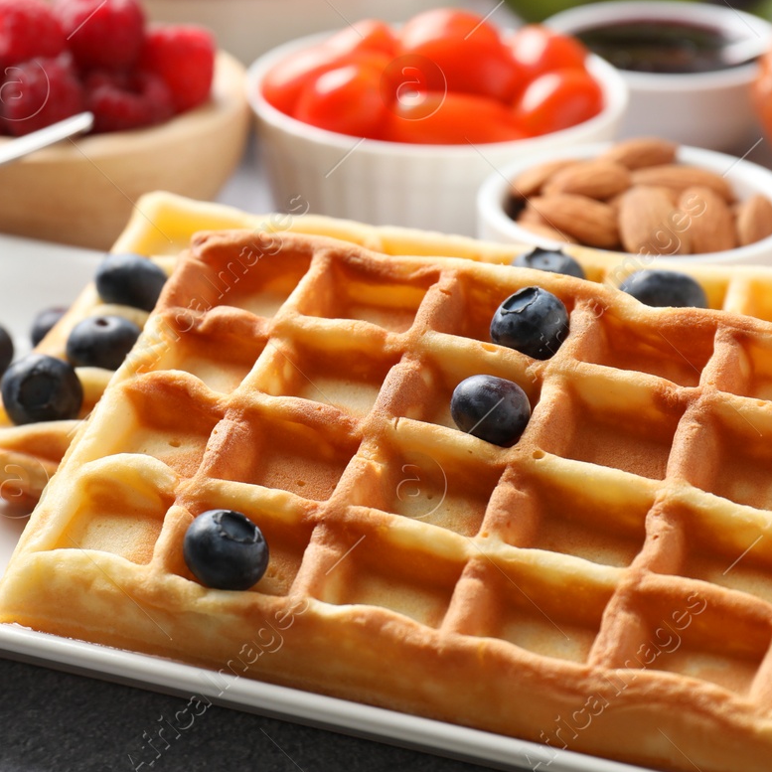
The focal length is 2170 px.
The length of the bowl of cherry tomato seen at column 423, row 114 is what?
0.094 metres
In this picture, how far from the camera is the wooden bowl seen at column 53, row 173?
0.533 metres
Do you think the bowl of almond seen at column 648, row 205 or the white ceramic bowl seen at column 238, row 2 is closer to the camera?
The bowl of almond
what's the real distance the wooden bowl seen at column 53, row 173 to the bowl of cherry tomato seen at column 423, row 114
0.094 metres
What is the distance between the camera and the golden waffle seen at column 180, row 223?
0.497 metres
